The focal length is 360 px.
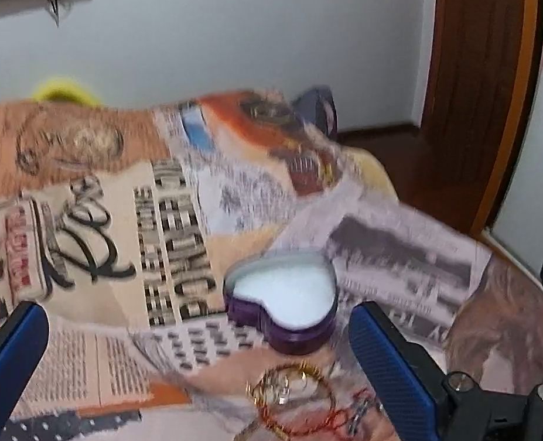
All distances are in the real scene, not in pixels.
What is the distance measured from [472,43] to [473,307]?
6.336 feet

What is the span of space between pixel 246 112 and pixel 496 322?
702mm

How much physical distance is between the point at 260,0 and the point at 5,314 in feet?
5.126

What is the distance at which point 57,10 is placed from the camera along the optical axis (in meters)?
1.024

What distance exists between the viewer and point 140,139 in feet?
2.170

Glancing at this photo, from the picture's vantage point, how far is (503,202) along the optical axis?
117.3 cm

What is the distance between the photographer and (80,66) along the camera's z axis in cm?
119.9

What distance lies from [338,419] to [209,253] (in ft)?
0.718

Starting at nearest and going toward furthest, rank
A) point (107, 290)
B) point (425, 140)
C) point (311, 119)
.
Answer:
1. point (107, 290)
2. point (311, 119)
3. point (425, 140)

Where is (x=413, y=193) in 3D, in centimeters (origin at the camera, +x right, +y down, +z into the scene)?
(73.0, -12.7, 173.1)

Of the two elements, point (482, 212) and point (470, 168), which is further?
point (470, 168)

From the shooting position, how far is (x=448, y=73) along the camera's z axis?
1851 mm

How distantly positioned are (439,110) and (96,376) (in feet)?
7.516

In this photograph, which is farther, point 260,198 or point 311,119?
point 311,119

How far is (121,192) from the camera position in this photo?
431mm

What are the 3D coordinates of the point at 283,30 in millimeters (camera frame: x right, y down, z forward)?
(90, -879, 1524)

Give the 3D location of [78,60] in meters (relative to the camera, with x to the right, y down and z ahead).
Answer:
(-0.747, -0.643, 1.180)

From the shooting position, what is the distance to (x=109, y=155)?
604 mm

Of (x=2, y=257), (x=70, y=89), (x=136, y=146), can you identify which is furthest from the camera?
(x=70, y=89)

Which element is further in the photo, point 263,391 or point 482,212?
point 482,212

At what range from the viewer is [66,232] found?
1.175ft

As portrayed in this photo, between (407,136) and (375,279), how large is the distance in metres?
2.110

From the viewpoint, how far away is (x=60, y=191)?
491 mm
